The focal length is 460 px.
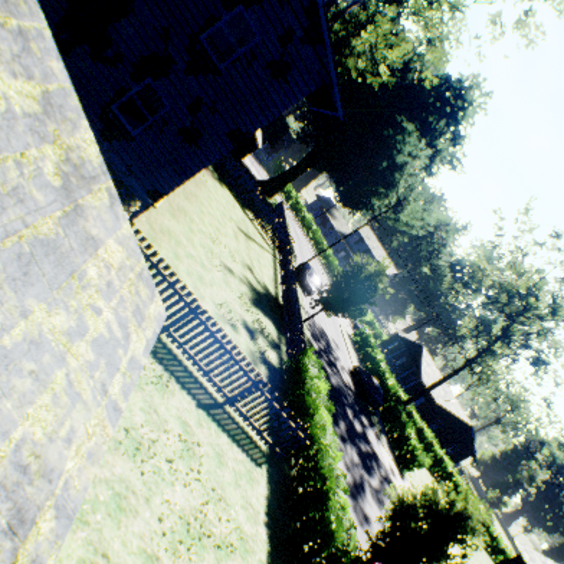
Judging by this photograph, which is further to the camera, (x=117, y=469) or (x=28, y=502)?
(x=117, y=469)

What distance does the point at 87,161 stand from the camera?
3525 mm

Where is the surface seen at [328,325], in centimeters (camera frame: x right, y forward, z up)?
(455, 4378, -437)

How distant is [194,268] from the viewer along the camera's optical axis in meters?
19.9

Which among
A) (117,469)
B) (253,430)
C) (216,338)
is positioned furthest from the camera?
(253,430)

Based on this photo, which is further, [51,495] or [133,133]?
[133,133]

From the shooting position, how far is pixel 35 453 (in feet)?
6.73

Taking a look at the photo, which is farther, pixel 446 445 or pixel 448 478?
pixel 446 445

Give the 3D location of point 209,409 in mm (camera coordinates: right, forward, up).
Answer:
(-2173, 13730, -3891)

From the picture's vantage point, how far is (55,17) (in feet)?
47.5

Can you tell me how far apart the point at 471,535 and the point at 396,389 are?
29.8 metres

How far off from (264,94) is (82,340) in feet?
46.1

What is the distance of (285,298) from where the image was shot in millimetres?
31479

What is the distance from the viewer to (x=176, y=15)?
14504mm

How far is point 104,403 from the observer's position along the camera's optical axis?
2762 mm

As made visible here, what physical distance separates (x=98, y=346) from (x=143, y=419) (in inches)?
337

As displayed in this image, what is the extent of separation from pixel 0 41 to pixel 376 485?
2721cm

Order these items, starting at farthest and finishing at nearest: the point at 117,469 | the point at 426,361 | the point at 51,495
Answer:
the point at 426,361 → the point at 117,469 → the point at 51,495

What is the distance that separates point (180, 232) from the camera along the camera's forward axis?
21.0 meters

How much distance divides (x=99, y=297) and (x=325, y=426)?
15239mm

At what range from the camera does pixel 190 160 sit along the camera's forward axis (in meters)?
15.9

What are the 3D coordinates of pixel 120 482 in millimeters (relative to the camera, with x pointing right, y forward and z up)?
(-3160, 8872, -3963)

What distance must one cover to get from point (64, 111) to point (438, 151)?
59.8m
